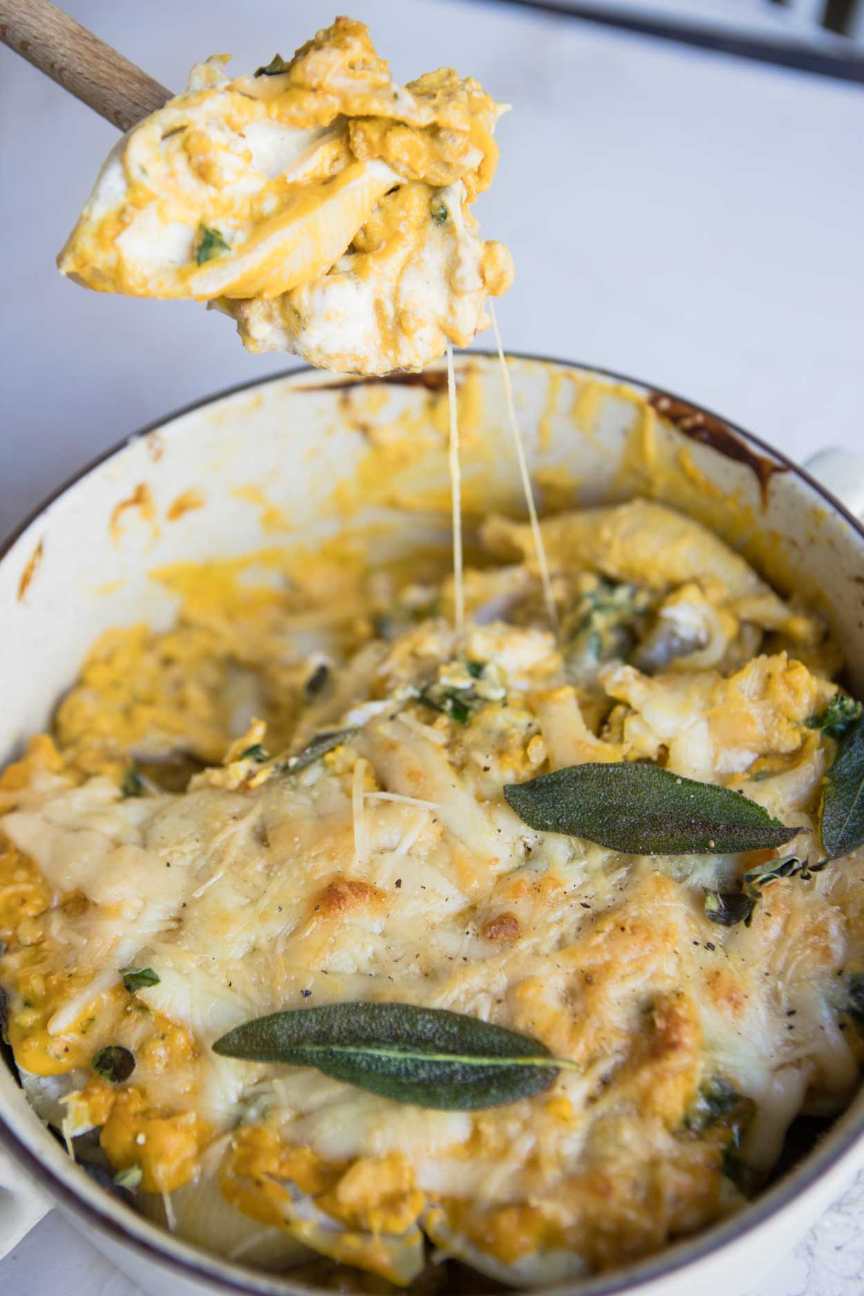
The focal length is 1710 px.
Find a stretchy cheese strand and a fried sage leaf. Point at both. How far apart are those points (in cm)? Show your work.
Stretchy cheese strand: at (524, 481), depth ≈ 38.8 cm
Fried sage leaf: at (401, 1053), depth ≈ 28.6 cm
Gap in the image plane ≈ 10.9 cm
Depth gap = 38.8 − 28.6 = 10.2 cm
Total distance = √(gap in the image plane² + depth gap²) = √(10.9² + 10.2²) = 14.9 cm
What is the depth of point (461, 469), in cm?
41.6
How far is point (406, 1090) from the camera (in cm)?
28.5
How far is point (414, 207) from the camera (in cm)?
32.0
